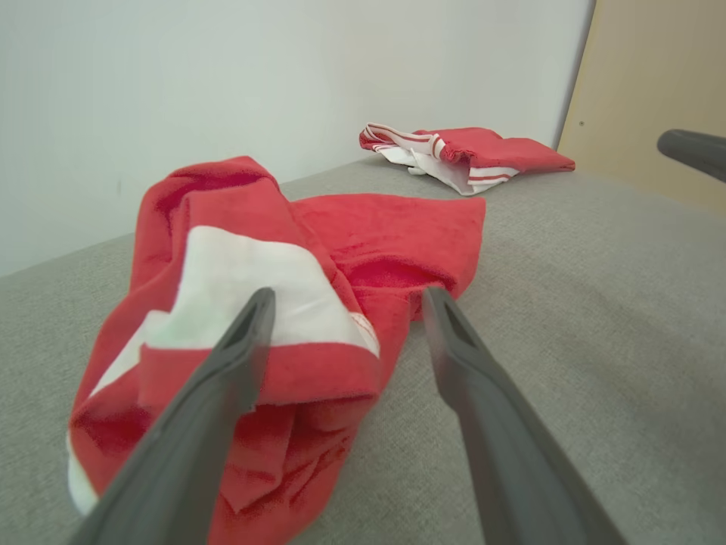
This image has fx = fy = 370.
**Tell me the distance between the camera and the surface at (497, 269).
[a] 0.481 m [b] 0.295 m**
b

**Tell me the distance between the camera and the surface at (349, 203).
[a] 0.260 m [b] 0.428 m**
a

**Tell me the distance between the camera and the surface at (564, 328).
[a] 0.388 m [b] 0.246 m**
b

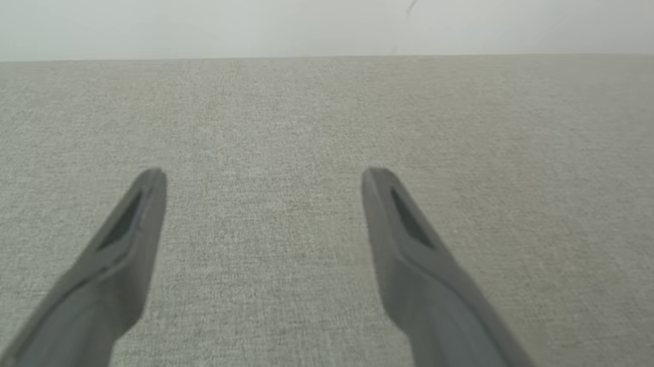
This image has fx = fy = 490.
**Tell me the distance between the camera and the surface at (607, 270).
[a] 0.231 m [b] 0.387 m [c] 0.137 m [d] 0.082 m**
a

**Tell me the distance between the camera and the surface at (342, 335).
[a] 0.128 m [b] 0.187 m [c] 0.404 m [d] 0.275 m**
b

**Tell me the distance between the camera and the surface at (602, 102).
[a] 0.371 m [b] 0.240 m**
a

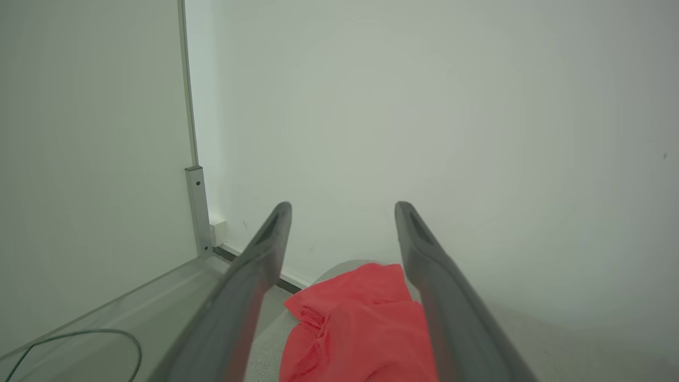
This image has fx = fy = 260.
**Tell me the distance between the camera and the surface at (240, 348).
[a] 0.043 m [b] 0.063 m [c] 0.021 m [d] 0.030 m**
b

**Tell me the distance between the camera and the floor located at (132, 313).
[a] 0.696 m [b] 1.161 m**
a

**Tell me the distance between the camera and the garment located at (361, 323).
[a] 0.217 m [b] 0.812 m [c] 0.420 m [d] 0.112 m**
a

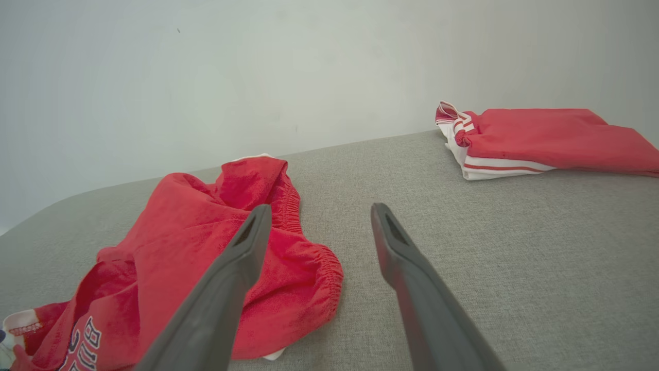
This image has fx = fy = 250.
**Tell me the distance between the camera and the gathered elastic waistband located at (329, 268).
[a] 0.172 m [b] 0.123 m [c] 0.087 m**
a

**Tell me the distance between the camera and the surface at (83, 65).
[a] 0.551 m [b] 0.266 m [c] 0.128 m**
a

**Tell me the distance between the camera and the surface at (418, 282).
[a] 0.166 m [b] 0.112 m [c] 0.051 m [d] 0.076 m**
d

